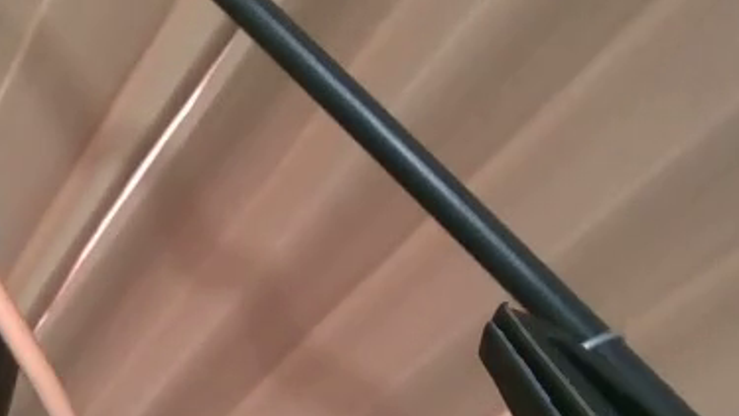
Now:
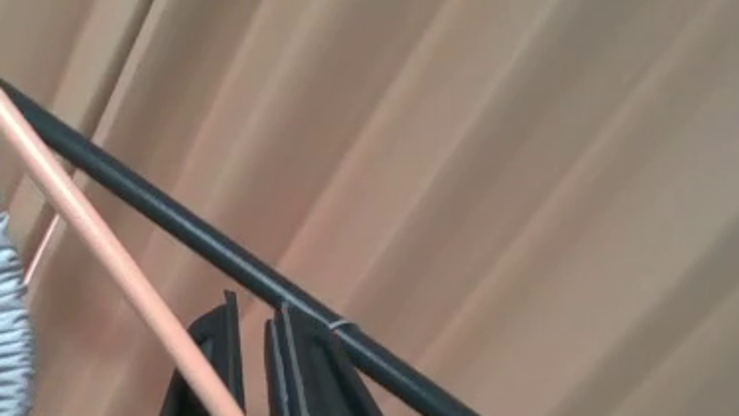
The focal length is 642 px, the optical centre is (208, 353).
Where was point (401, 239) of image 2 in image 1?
[619, 228]
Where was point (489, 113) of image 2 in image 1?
out of view
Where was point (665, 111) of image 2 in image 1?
out of view
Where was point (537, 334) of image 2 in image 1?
out of view
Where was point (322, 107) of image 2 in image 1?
[567, 41]
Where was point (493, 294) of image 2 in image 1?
[721, 317]
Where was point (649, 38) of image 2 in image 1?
out of view
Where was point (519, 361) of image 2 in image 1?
[725, 402]
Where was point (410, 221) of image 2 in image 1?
[640, 208]
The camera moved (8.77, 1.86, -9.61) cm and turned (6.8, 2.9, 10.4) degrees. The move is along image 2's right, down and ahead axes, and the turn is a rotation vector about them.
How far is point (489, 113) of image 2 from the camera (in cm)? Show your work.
Match in image 1: out of view, so can't triangulate
Depth ≈ 53.5 cm
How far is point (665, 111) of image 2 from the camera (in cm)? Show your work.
Match in image 1: out of view, so can't triangulate
Depth ≈ 49.5 cm
